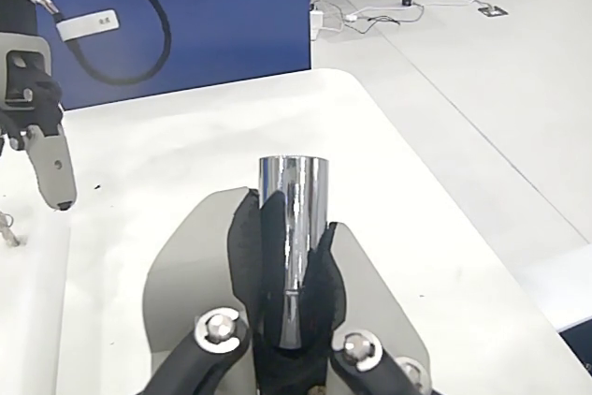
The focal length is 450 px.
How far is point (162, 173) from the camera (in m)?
0.51
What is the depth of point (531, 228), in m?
1.30
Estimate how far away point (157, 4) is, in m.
0.56
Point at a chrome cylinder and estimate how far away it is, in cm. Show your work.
Position in the image: (293, 184)
Edges: (293, 155), (293, 348)
Apparent size = 348 - 155 = 193 px
Physical size ~ 5.2 cm
Distance from the camera = focal length * physical size / apparent size = 450 * 5.2 / 193 = 12.1 cm
